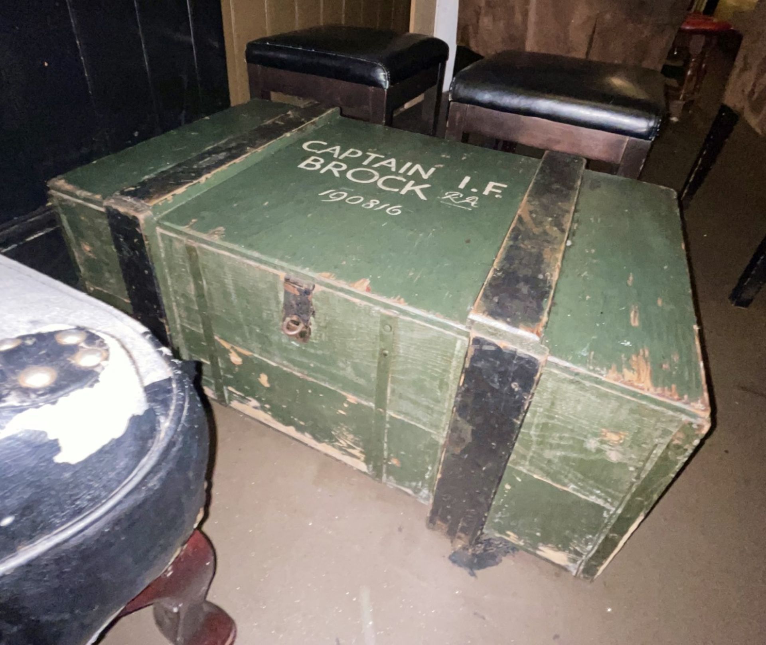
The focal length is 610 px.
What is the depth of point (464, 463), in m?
0.803
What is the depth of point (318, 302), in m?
0.791
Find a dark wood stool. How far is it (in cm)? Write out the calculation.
Location: (561, 106)
Edge pixels: (450, 91), (661, 119)
Span in the image = √((661 - 450)² + (119 - 91)²) = 213 px
Real span ≈ 40.4 cm
Distance = focal length · real span / span in the image = 610 · 40.4 / 213 = 115.7 cm
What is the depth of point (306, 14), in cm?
150.4
